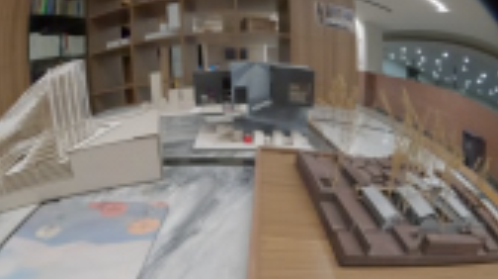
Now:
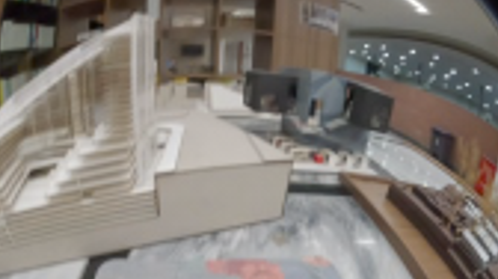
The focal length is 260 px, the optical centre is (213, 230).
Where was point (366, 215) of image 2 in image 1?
[251, 178]
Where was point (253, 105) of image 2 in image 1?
[197, 100]
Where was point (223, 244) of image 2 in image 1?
[109, 194]
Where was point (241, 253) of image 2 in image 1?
[114, 199]
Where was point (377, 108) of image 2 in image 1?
[298, 85]
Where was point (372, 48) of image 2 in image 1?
[409, 52]
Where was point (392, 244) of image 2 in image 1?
[253, 198]
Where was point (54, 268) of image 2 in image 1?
[23, 208]
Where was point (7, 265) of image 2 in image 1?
[1, 207]
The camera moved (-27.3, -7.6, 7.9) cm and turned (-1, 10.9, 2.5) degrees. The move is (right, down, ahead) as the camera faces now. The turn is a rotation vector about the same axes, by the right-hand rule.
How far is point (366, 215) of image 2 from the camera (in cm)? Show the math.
In image 1: (251, 178)
Lens distortion: too large to triangulate
Estimated depth ≈ 37.9 cm
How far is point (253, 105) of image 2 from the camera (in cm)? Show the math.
In image 1: (197, 100)
Lens distortion: too large to triangulate
Estimated depth ≈ 53.5 cm
